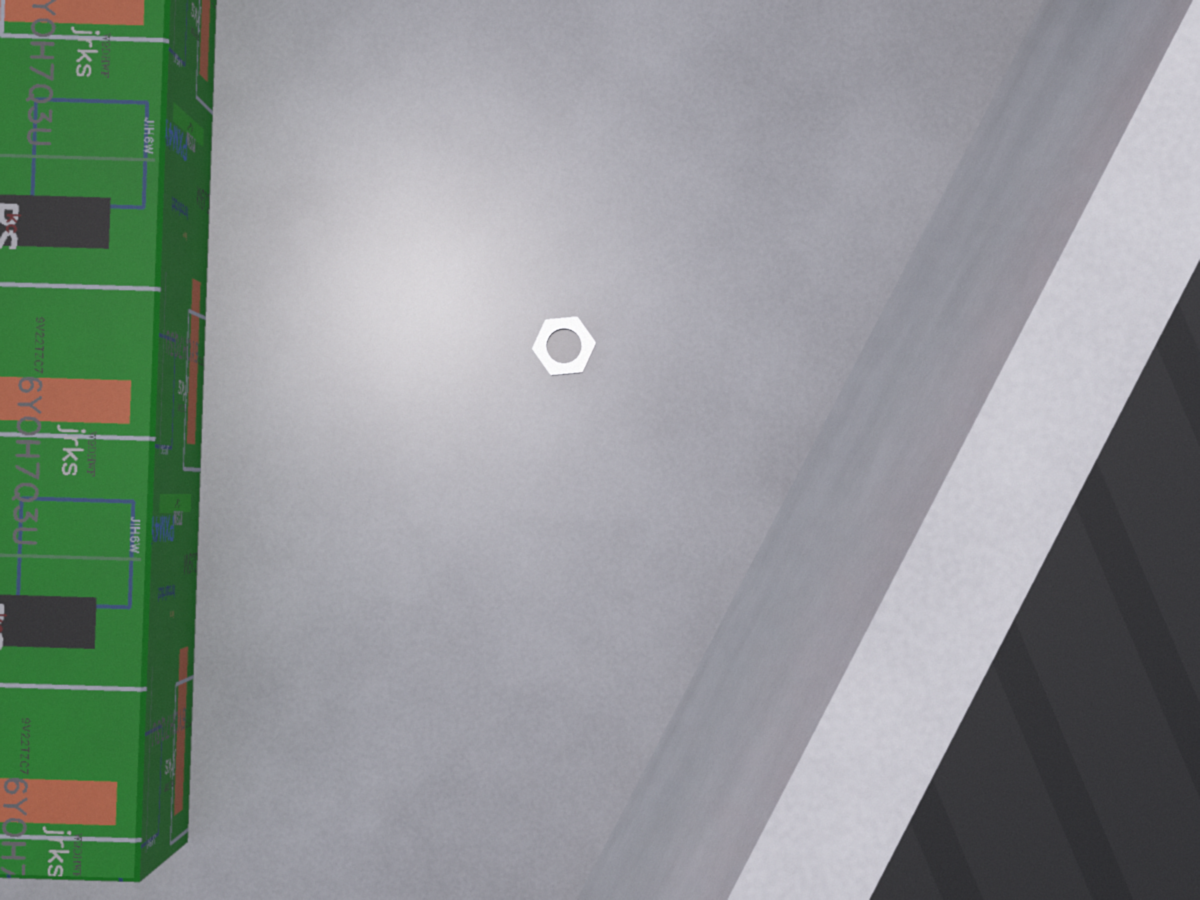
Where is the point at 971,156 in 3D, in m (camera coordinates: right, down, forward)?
(0.063, -0.050, 0.355)

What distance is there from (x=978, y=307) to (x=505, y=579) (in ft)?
0.48

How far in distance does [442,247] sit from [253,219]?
3.4 cm

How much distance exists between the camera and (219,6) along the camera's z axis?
373 mm

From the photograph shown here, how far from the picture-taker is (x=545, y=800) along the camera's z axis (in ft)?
1.22

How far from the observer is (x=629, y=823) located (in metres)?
0.35

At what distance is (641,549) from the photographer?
371 mm

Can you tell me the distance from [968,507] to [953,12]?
19.1 cm

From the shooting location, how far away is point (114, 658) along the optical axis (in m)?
0.33

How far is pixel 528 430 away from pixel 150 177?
81 mm

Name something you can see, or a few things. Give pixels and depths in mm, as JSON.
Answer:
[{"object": "nut", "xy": [556, 327], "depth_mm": 367}]

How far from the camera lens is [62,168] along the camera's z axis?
33.3 cm

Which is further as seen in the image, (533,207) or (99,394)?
(533,207)

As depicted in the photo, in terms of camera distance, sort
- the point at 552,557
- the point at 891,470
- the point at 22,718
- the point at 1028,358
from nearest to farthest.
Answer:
1. the point at 1028,358
2. the point at 891,470
3. the point at 22,718
4. the point at 552,557

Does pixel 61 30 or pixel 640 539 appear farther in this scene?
pixel 640 539

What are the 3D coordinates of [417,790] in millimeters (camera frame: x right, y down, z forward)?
(-32, 61, 370)

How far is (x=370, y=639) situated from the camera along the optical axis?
371 millimetres

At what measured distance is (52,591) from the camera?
33.1cm
